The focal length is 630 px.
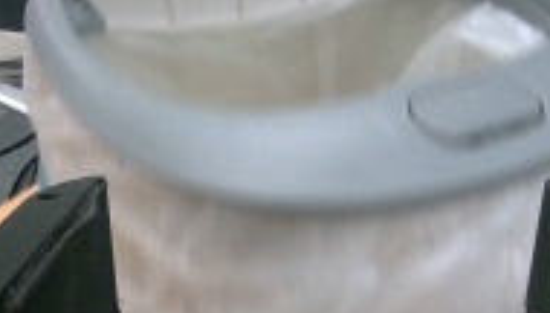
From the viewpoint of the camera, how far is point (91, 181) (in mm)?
104

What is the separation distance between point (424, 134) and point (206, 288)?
7.0cm

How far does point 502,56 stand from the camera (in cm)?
23.1

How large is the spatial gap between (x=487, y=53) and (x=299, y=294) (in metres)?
0.131

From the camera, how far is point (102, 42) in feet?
0.834

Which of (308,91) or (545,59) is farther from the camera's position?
(308,91)

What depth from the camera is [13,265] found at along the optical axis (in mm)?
77

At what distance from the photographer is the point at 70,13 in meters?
0.237

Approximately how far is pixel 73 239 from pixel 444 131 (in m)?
0.108

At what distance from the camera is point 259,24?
29.2 cm

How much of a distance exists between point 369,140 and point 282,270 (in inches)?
1.58

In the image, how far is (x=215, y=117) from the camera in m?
0.169

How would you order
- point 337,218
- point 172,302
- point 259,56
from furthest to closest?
1. point 259,56
2. point 172,302
3. point 337,218

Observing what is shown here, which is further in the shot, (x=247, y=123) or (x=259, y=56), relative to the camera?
(x=259, y=56)

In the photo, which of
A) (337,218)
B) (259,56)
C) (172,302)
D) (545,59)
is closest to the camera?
(337,218)

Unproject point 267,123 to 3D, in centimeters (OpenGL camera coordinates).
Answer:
(-0.2, 0.8, -16.6)

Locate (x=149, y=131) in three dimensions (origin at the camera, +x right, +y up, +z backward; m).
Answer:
(-0.033, 0.006, -0.168)

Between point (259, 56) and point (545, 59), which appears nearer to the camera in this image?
point (545, 59)

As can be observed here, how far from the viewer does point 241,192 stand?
0.151m

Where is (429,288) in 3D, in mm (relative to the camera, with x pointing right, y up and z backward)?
(40, -34, -159)

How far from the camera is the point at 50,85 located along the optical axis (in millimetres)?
203

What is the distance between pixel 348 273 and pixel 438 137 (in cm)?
4.3

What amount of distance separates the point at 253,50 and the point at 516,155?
0.500 feet
